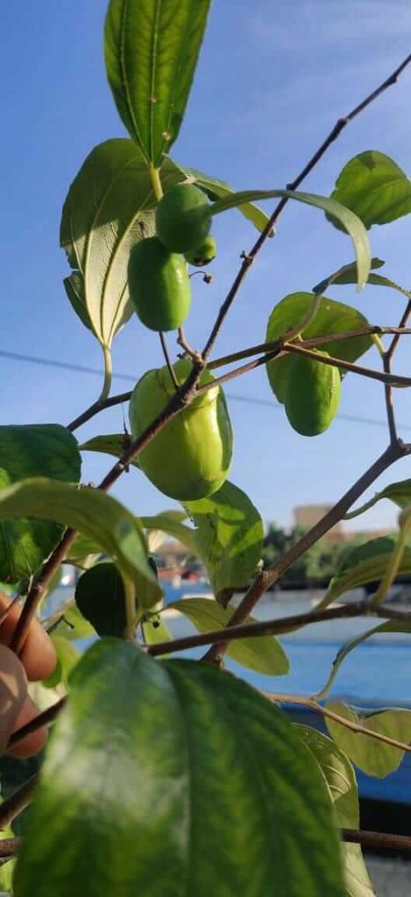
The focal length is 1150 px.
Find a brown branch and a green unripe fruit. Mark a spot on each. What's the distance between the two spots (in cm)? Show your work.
Brown branch: pixel (307, 542), depth ≈ 34.0 cm
Green unripe fruit: pixel (183, 436), depth ≈ 33.6 cm
Gap in the image plane ≈ 4.8 cm
Depth gap = 34.0 - 33.6 = 0.4 cm
Total distance = sqrt(gap in the image plane^2 + depth gap^2) = sqrt(4.8^2 + 0.4^2) = 4.8 cm
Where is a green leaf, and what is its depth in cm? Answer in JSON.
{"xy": [107, 230], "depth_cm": 37.3}
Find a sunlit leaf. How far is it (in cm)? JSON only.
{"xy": [237, 648], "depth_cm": 39.1}
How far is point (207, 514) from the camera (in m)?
0.372
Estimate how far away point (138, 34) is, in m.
0.295
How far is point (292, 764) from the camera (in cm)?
24.1
